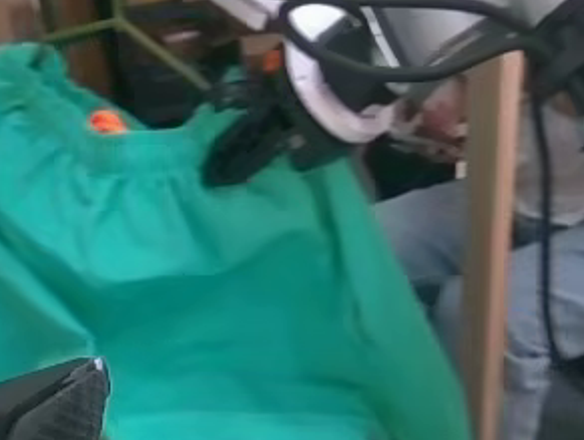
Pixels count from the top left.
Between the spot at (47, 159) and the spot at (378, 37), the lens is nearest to the spot at (378, 37).
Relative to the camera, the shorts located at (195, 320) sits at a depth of 19.0 inches.
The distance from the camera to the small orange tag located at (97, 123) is 19.6 inches.
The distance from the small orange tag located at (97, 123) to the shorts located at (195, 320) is 5.3 inches.
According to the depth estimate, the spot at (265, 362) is 19.1 inches from the camera.
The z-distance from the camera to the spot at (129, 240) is 18.7 inches.
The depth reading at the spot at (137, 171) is 18.9 inches.
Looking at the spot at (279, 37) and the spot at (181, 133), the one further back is the spot at (181, 133).
